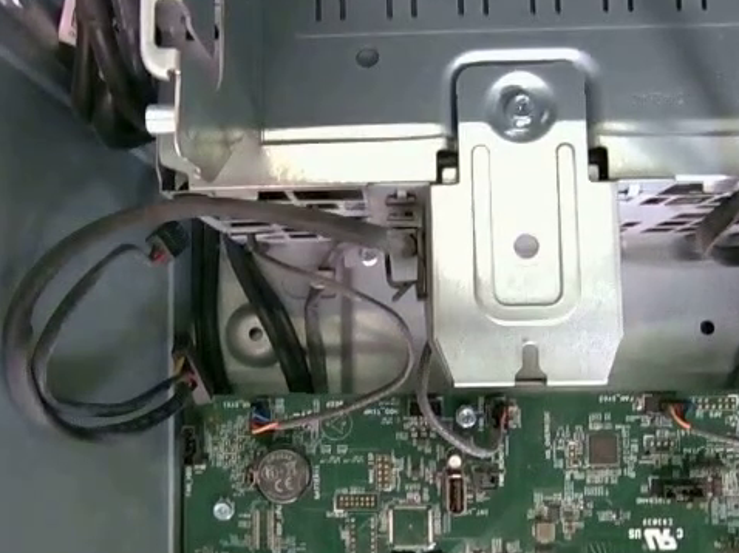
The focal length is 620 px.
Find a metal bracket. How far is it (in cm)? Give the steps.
Pixel: (524, 230)
Opposite edges: (519, 64), (528, 381)
Size in pixels = √((528 - 519)² + (381 - 64)²) = 317 px
Physical size ≈ 8.2 cm
Depth = focal length · physical size / size in pixels = 620 · 8.2 / 317 = 16.0 cm
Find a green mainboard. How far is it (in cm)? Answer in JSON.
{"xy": [603, 504], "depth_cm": 23.2}
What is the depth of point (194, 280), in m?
0.252
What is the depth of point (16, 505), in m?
0.139
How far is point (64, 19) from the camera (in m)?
0.153
